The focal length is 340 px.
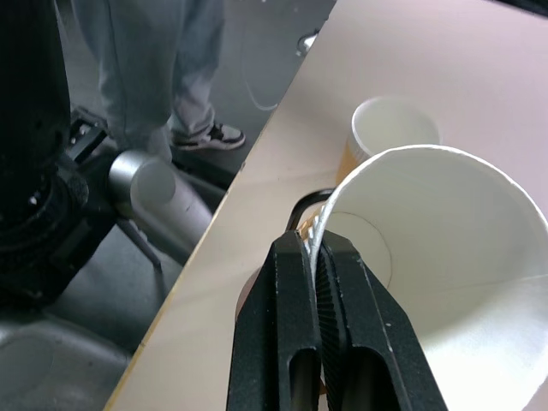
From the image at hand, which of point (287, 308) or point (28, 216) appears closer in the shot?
point (287, 308)

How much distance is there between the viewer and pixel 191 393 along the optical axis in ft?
0.76

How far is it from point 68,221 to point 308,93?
28.4cm

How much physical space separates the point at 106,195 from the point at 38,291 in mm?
120

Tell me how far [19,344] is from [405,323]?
16.28 inches

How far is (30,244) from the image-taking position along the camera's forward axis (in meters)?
0.30

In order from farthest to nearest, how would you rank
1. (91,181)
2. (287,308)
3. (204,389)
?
(91,181) → (204,389) → (287,308)

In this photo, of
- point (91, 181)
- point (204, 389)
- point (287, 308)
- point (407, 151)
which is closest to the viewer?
point (287, 308)

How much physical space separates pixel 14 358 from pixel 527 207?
43.6cm

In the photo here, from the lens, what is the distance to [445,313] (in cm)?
12.7

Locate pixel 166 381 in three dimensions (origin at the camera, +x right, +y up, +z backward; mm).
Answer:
(-73, -121, -233)

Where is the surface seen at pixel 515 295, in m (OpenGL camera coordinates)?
(0.080, -0.029, -0.111)

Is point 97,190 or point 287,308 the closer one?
point 287,308

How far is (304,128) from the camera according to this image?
1.182ft

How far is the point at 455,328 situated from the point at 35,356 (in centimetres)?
40.0

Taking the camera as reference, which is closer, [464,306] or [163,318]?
[464,306]

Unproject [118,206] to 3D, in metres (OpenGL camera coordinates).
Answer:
(-0.182, 0.000, -0.402)

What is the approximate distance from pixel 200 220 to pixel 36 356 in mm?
239

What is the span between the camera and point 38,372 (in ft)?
1.13

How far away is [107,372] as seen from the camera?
394 mm

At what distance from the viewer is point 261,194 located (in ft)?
1.03

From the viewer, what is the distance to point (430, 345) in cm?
12.3

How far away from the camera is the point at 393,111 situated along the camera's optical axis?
0.27m
